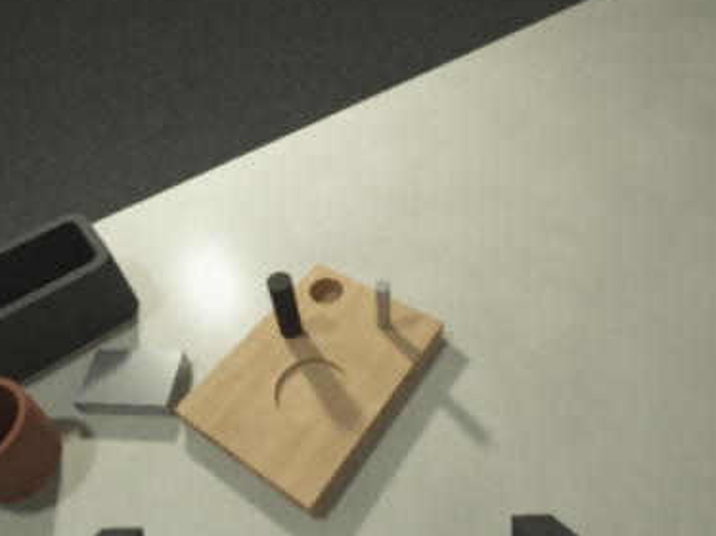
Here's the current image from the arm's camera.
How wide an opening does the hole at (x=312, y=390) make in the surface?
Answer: 49 mm
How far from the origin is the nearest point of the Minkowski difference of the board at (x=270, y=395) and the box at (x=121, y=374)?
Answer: 8 mm
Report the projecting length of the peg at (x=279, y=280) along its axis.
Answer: 51 mm
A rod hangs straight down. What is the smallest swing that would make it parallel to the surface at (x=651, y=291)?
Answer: 90 degrees
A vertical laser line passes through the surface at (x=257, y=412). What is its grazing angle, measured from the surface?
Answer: 90 degrees
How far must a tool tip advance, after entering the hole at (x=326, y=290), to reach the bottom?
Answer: 16 mm
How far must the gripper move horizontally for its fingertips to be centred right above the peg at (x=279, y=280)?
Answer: 192 mm
